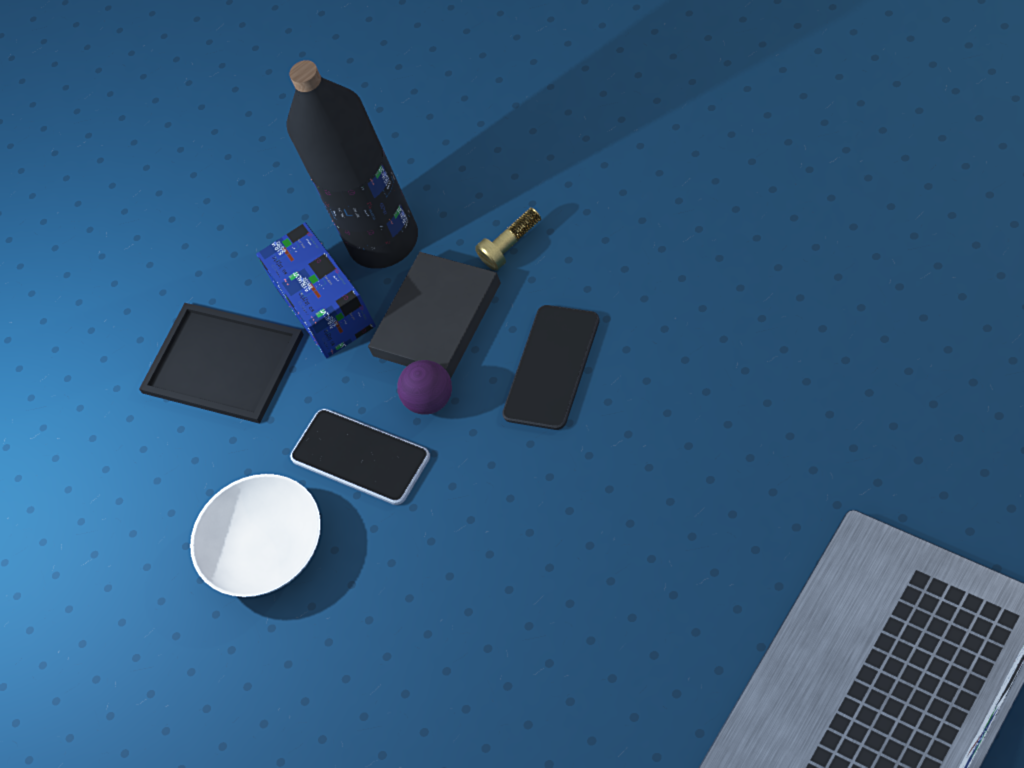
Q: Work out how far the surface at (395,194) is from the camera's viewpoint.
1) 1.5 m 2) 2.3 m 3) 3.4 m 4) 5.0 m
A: 2
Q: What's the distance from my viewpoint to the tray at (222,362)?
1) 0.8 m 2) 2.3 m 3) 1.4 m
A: 2
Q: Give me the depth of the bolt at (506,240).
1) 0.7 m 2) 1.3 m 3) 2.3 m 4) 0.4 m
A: 3
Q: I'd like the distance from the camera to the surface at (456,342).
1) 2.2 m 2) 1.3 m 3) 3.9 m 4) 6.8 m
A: 1
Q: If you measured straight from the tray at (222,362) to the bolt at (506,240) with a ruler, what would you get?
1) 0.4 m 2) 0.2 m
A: 1
